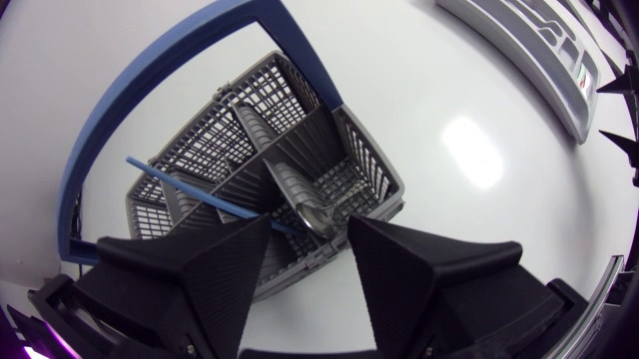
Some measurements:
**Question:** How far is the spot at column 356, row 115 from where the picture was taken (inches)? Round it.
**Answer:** 10 inches

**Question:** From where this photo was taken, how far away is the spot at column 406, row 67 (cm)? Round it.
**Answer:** 26 centimetres

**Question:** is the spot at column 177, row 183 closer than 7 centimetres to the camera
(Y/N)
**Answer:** N

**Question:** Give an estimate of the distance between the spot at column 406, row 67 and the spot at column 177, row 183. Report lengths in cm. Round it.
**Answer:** 29 centimetres

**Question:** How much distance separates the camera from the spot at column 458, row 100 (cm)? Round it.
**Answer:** 23 centimetres

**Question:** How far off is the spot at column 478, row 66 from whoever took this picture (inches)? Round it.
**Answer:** 9 inches

